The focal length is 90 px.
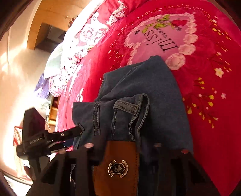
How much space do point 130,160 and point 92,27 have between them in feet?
1.920

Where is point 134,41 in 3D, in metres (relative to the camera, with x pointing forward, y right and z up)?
(0.196, 0.030, 0.157)

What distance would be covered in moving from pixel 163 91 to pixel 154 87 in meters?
0.013

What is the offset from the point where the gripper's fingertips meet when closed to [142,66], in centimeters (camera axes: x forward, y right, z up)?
(0.2, 3.0, 9.2)

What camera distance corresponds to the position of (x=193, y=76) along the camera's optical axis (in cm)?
8.6

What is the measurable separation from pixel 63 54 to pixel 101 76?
1.822 feet

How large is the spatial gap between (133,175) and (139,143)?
0.038m

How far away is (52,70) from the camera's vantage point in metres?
0.706

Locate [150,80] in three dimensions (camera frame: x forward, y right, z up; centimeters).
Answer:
(12.2, 4.0, 3.2)

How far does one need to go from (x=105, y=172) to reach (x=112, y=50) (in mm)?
307

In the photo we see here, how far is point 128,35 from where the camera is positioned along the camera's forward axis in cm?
23.0

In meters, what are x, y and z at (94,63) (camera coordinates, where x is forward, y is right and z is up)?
(0.344, -0.114, 0.165)

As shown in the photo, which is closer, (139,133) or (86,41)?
(139,133)

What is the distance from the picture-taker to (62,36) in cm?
219.3

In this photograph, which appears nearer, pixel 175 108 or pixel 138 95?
pixel 175 108

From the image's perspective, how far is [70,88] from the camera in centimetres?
58.7

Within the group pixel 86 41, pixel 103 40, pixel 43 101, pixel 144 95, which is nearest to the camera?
pixel 144 95

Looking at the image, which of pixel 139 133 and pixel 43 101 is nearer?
pixel 139 133

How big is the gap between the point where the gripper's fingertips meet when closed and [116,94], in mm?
54

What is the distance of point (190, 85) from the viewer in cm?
8.9

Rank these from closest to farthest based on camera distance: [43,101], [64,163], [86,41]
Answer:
[64,163]
[86,41]
[43,101]

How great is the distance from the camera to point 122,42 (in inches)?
9.31

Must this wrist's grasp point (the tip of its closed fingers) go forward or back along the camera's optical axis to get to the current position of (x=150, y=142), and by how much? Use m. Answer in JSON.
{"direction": "back", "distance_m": 0.032}

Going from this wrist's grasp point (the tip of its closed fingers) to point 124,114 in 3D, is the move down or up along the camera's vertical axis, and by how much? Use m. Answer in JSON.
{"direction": "up", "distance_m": 0.022}

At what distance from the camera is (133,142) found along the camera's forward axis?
100mm

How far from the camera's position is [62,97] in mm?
795

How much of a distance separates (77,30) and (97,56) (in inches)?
12.14
